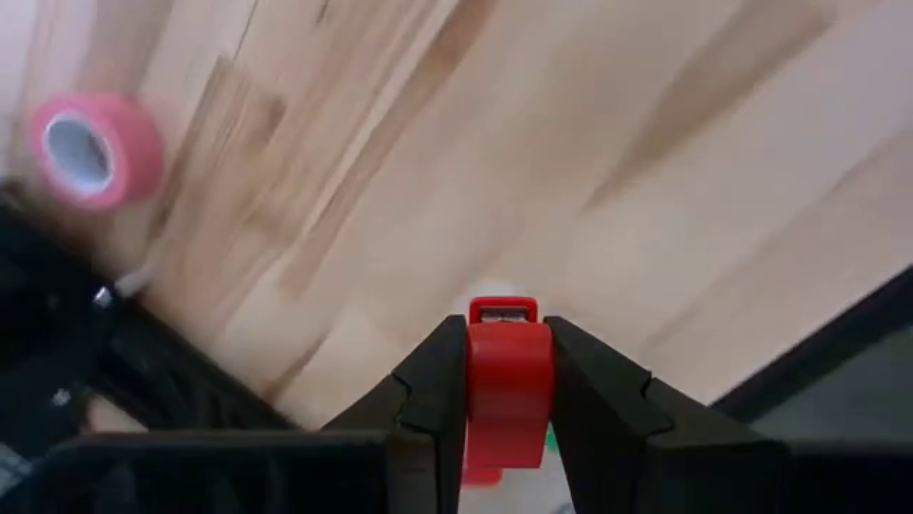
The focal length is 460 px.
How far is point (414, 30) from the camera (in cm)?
21.1
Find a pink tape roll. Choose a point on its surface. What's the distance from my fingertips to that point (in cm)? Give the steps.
Where the fingertips would meet: at (502, 342), depth ≈ 11.0 cm
Pink tape roll: at (96, 142), depth ≈ 25.4 cm
Forward = object depth − fingertip depth = 25.4 − 11.0 = 14.4 cm
Right of the fingertips ≈ -21.2 cm
Down from the fingertips ≈ -8.5 cm
Distance = √(forward² + right² + down²) = √(14.4² + (-21.2)² + (-8.5)²) = 27.0 cm
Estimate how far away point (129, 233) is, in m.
0.292
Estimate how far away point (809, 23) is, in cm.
17.8
